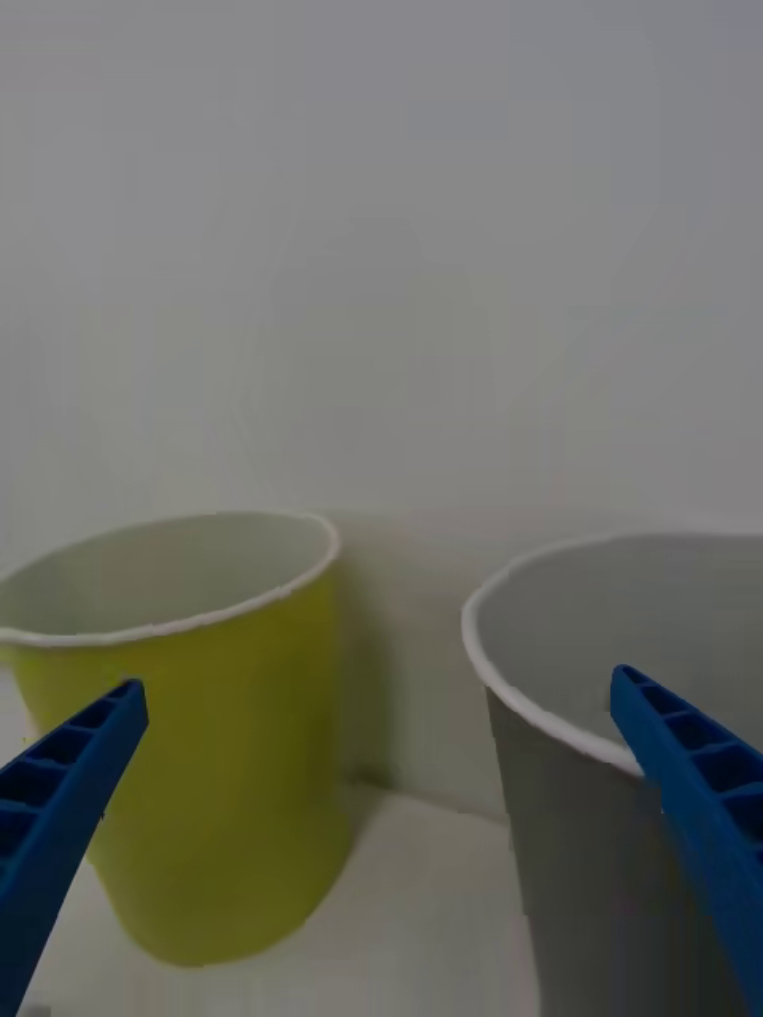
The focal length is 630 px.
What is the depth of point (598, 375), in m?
0.323
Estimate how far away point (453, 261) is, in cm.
34.2
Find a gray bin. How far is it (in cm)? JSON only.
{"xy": [619, 761], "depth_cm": 16.8}
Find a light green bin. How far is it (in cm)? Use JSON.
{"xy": [224, 747], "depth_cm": 31.7}
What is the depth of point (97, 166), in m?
0.447
